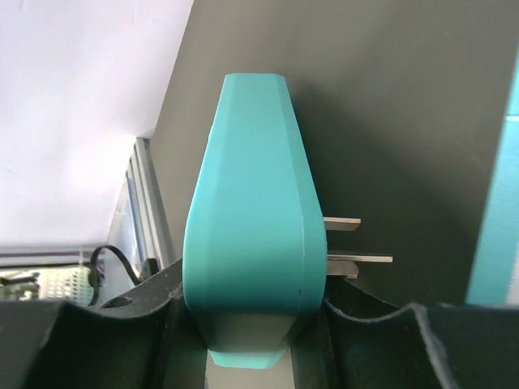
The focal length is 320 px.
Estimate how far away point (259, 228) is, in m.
0.073
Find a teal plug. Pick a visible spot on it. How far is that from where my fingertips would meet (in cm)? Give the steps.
Where the fingertips would meet: pixel (251, 240), depth ≈ 14.9 cm
Teal plug: pixel (251, 203), depth ≈ 7.8 cm
Ahead = object depth - fingertip depth = 7.8 - 14.9 = -7.1 cm
Right of the fingertips ≈ 0.2 cm
Down from the fingertips ≈ -1.9 cm
Straight-line distance = sqrt(ahead^2 + right^2 + down^2) = sqrt((-7.1)^2 + 0.2^2 + (-1.9)^2) = 7.4 cm
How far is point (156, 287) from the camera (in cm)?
8.5
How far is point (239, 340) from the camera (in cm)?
8.5
